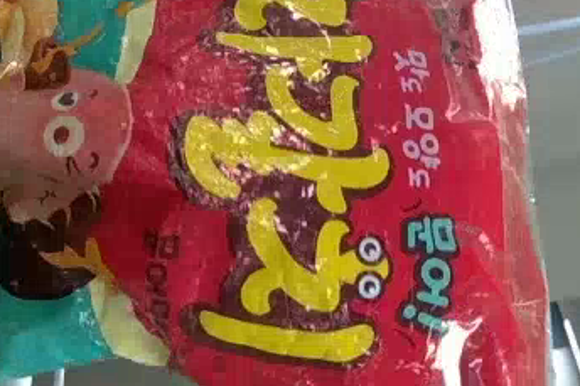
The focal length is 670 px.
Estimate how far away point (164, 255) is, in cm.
16.5
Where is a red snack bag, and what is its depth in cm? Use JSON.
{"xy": [317, 223], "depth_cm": 16.5}
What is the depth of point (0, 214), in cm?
18.2
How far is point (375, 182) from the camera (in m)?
0.172
